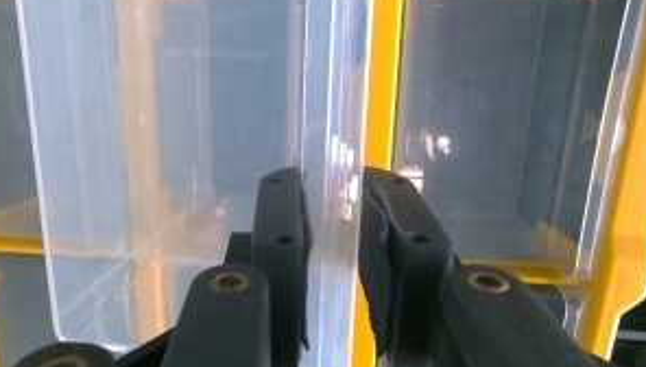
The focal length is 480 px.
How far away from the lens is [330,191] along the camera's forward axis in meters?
0.096

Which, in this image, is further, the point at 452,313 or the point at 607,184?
the point at 607,184

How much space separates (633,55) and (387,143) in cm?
9.0

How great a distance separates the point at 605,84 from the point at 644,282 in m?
0.077

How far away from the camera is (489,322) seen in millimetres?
64

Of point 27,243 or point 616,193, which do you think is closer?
point 616,193

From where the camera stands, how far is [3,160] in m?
0.197

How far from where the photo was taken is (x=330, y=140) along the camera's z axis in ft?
0.309

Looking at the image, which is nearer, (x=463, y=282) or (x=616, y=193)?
(x=463, y=282)

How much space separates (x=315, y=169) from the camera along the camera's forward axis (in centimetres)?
9.5

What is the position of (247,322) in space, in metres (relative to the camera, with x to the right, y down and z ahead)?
(-0.010, 0.018, 0.062)

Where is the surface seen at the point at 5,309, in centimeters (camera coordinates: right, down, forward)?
(-15.2, 6.0, 21.5)

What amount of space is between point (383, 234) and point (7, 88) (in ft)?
0.596

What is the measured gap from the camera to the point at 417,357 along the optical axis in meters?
0.081

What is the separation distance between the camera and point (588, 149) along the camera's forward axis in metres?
0.191

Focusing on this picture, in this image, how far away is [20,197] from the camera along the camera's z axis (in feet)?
0.657

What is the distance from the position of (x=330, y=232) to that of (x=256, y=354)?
43mm

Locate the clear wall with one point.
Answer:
(335, 154)
